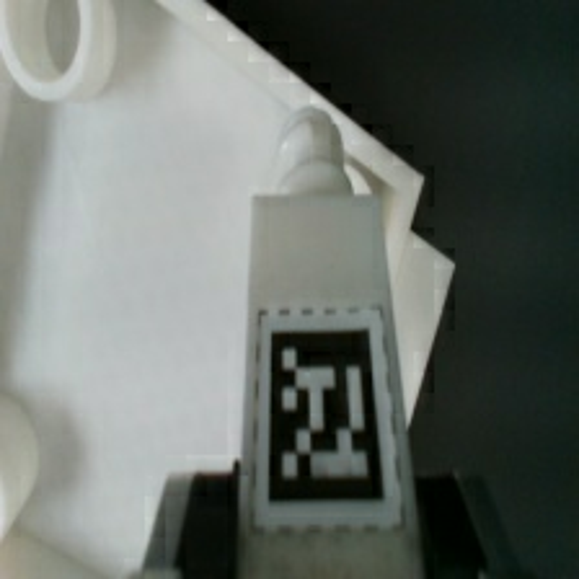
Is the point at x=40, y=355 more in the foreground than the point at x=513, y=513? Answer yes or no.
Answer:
yes
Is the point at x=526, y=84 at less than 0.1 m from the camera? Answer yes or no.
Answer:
no
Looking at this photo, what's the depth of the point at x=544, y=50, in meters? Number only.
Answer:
0.186
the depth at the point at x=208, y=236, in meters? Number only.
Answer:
0.181
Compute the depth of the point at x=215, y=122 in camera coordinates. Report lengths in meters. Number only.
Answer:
0.176
